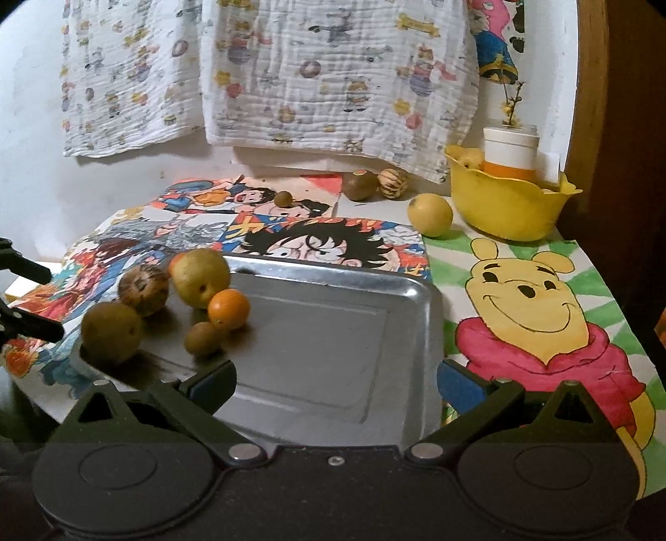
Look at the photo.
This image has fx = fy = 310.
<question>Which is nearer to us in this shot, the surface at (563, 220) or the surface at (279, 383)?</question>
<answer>The surface at (279, 383).</answer>
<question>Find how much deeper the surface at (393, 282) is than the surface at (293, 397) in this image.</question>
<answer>3.7 inches.</answer>
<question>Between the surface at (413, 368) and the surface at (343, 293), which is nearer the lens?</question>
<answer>The surface at (413, 368).</answer>
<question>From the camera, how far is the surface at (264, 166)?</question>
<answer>21.8 inches.</answer>
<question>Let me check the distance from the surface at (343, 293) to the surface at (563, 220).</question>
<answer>15.3 inches.</answer>
